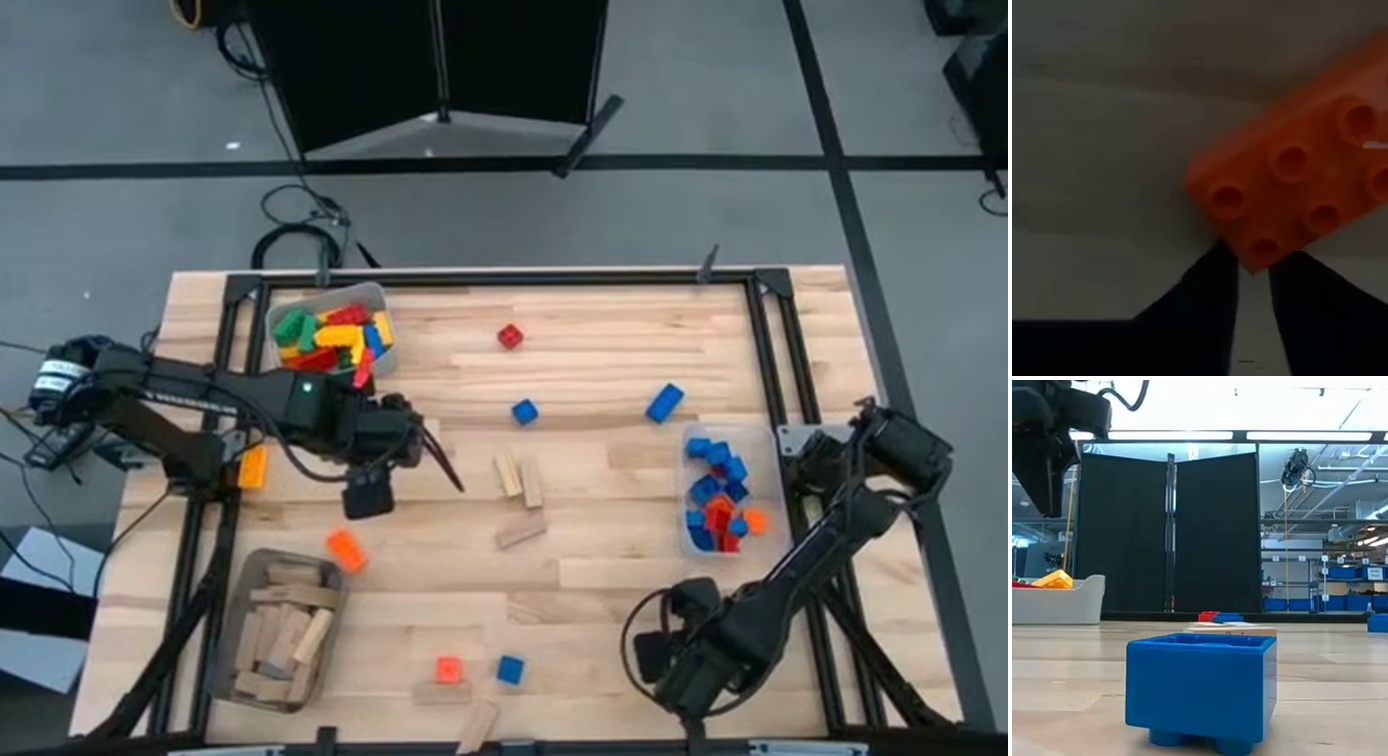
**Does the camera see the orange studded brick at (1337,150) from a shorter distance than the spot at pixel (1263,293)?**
Yes

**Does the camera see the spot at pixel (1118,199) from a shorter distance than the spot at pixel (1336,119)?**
No

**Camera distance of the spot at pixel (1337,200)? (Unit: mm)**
The spot at pixel (1337,200) sits about 87 mm away.

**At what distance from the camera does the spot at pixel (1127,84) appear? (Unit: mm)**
It's roughly 97 mm from the lens.

